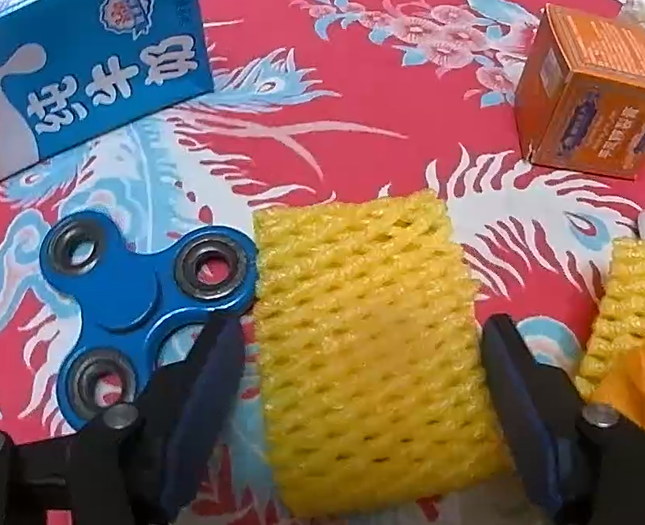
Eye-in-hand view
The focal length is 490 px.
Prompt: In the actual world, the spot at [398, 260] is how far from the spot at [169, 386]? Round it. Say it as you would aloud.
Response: three inches

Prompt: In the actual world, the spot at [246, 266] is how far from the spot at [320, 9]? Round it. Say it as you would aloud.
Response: six inches

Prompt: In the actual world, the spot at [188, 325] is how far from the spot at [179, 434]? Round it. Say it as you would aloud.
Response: two inches

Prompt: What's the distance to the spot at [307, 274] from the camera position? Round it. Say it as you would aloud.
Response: five inches

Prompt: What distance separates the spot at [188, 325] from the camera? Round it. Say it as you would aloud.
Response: five inches

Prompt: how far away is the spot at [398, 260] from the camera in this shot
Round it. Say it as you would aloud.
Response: five inches

